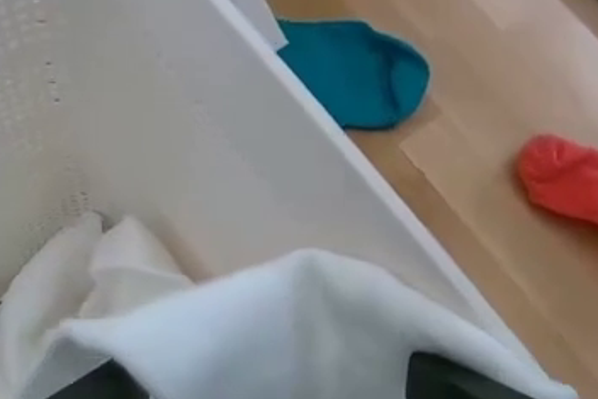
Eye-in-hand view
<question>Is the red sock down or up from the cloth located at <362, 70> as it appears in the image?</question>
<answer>down</answer>
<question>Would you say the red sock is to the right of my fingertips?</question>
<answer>yes</answer>
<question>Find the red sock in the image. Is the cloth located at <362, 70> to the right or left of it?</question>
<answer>left</answer>
